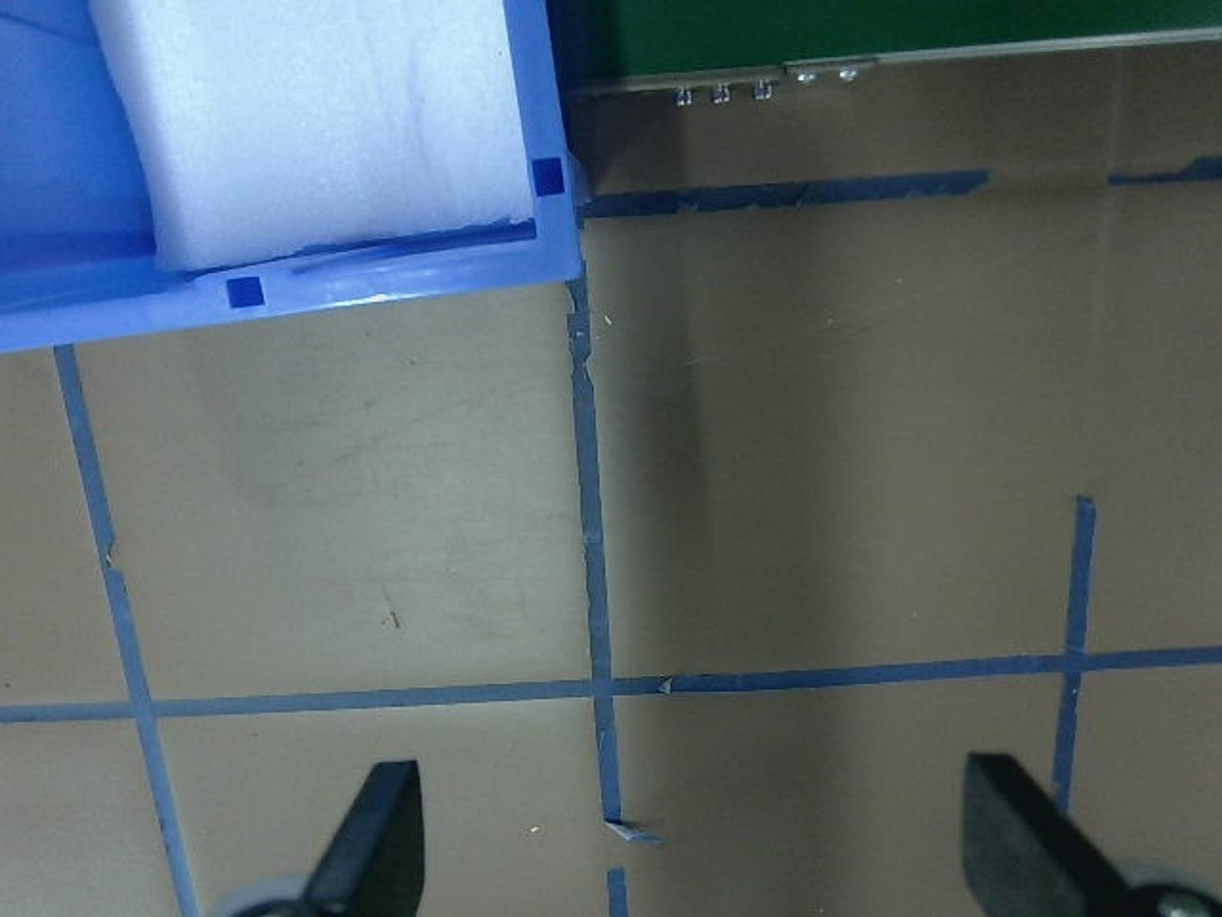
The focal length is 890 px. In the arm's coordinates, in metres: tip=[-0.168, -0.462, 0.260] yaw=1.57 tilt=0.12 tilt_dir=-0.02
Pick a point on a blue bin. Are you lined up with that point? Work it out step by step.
Blue bin: at (83, 277)
Going straight down, the gripper lands at: (646, 453)
Error right in the picture ≈ -0.209 m
Error up in the picture ≈ 0.089 m
Picture right, in the arm's axes = (cos(yaw), sin(yaw)) = (cos(1.57), sin(1.57)) = (0.001, 1.000)
Picture up, in the arm's axes = (-sin(yaw), cos(yaw)) = (-1.000, 0.001)
Move = error right * picture right + error up * picture up = -0.209 * (0.001, 1.000) + 0.089 * (-1.000, 0.001) = (-0.089, -0.209) m
New position = tip + move = (-0.168, -0.462) + (-0.089, -0.209) = (-0.257, -0.671) m
Length of the move = sqrt((-0.089)^2 + (-0.209)^2) = 0.227 m
Lined up (within 0.02 m)? 0.227 >= 0.02, so no
